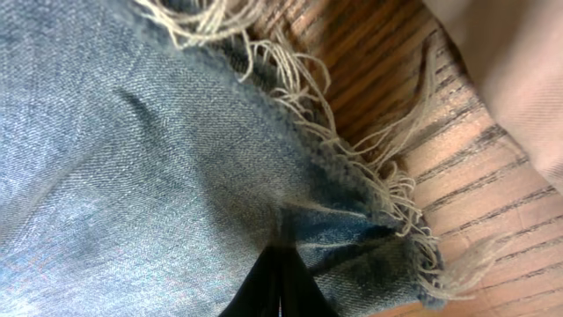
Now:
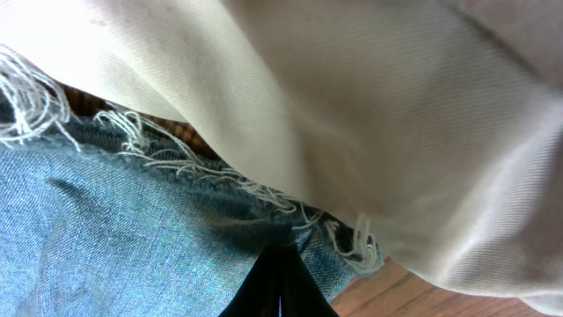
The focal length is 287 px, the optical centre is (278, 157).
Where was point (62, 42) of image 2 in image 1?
out of view
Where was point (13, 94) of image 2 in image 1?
out of view
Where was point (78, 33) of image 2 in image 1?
out of view
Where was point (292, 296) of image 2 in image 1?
on the gripper
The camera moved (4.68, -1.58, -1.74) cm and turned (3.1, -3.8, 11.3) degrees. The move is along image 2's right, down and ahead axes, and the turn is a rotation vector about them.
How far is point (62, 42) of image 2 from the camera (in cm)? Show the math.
Match in image 1: out of view, so can't triangulate
Depth ≈ 6.3 cm
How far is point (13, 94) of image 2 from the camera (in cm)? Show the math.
Match in image 1: out of view, so can't triangulate
Depth ≈ 7.2 cm
